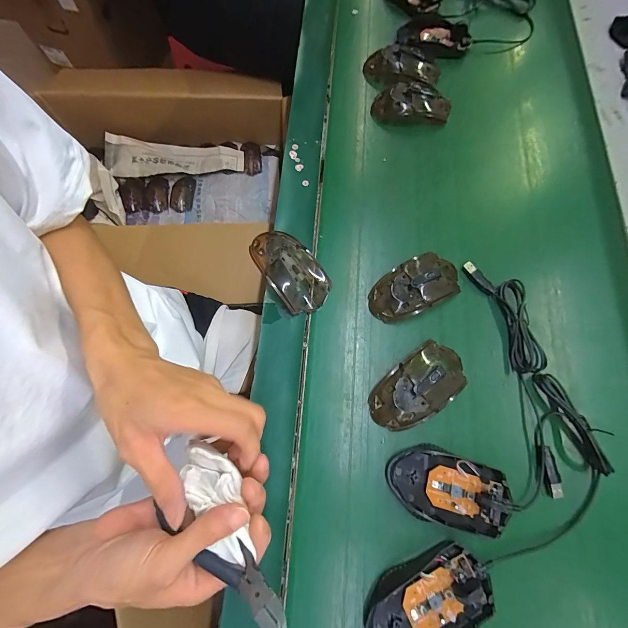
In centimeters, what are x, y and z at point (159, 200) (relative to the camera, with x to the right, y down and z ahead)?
(-41.4, -30.2, 81.8)

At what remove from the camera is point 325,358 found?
1.099 ft

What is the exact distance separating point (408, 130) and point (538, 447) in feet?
1.388

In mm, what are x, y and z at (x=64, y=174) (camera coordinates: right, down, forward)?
(-232, -130, 285)

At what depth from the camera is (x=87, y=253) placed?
1.030 feet

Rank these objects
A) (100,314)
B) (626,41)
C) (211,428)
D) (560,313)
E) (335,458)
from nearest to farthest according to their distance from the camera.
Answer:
(211,428), (100,314), (335,458), (560,313), (626,41)

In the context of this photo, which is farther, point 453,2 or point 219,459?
point 453,2

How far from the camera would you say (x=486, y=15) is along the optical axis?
49.8 cm

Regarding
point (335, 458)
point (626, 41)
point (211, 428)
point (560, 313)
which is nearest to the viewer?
point (211, 428)

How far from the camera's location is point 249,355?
543mm

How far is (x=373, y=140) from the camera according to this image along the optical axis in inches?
16.53

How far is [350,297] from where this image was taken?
0.355 m

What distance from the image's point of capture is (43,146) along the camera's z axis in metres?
0.266

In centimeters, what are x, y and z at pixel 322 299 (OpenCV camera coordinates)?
(1.0, -1.6, 35.3)

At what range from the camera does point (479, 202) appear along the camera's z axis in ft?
1.338

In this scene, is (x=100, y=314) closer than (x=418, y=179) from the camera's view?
Yes

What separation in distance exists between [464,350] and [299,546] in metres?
0.260

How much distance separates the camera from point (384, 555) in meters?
0.282

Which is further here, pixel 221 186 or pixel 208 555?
pixel 221 186

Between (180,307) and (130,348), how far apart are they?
272 mm

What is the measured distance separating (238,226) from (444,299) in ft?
1.570

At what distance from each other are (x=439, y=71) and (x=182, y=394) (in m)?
0.559

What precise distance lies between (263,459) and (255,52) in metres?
1.170
